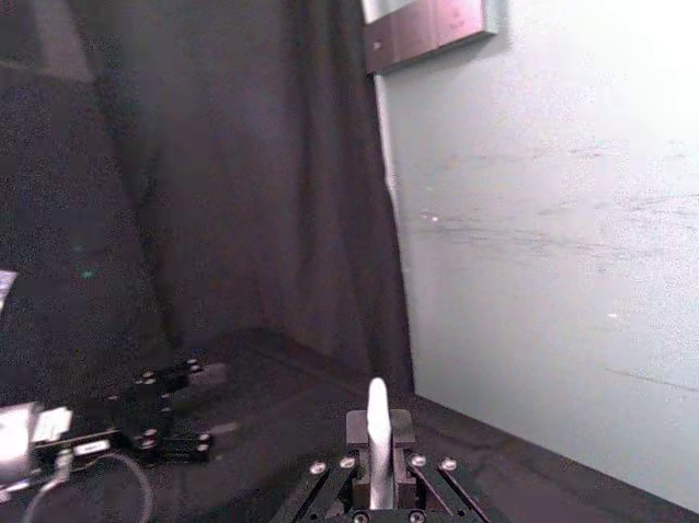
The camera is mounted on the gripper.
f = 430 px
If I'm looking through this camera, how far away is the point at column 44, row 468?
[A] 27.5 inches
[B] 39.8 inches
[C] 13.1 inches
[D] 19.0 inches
C
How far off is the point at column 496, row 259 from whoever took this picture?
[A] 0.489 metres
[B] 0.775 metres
B
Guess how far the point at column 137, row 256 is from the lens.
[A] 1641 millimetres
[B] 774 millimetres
B
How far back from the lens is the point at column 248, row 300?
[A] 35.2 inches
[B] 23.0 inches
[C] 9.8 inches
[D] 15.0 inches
A
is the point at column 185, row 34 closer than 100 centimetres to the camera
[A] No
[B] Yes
B
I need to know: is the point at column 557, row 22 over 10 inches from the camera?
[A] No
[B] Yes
B
